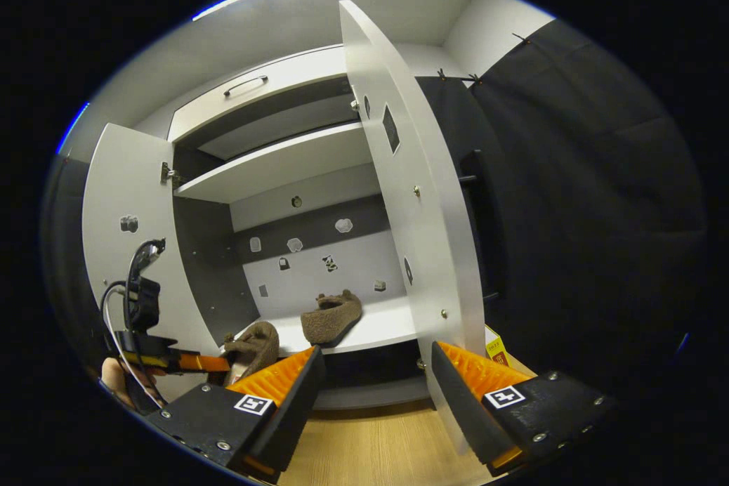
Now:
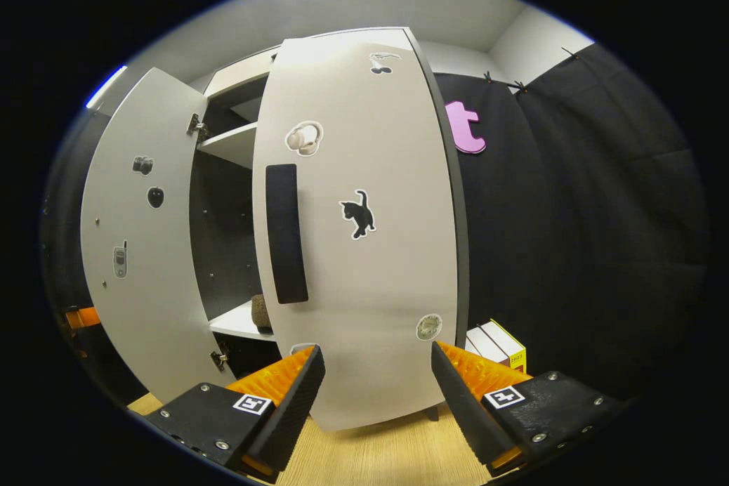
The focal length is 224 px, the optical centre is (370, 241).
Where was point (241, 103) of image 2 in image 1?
[208, 141]
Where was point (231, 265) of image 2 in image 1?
[227, 295]
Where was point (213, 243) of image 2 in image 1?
[207, 279]
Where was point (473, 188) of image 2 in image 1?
hidden
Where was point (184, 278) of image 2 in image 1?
[190, 315]
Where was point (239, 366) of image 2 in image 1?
hidden
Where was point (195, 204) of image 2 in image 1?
[184, 247]
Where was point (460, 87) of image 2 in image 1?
hidden
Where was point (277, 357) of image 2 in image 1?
hidden
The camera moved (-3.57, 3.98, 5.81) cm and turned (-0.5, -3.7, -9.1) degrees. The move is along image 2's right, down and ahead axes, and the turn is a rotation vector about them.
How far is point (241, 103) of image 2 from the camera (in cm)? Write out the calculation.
In image 1: (208, 141)
Lens distortion: too large to triangulate
Estimated depth ~ 46.7 cm
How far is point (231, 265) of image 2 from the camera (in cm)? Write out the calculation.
In image 1: (227, 295)
Lens distortion: too large to triangulate
Estimated depth ~ 54.7 cm
